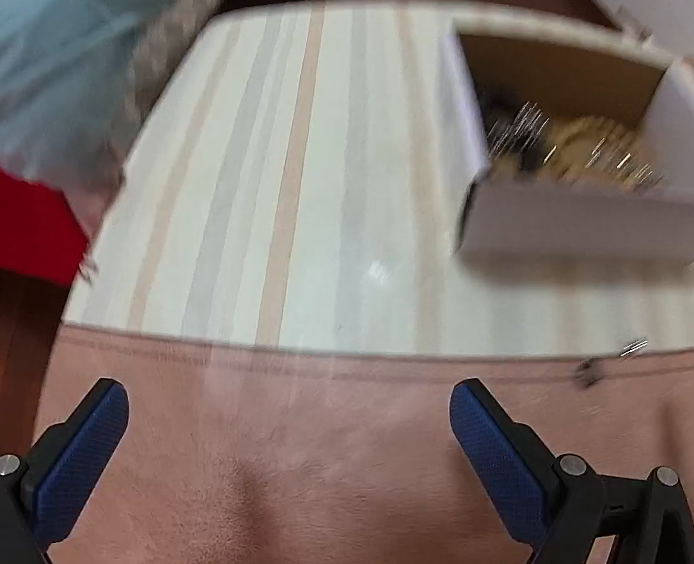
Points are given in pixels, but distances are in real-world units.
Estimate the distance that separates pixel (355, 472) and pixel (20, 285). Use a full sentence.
The actual distance between pixel (355, 472) and pixel (20, 285) is close to 1.014m.
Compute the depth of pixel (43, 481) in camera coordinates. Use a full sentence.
The camera is separated from pixel (43, 481) by 0.053m.
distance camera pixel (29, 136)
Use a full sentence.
The distance from the camera to pixel (29, 136) is 0.233m.
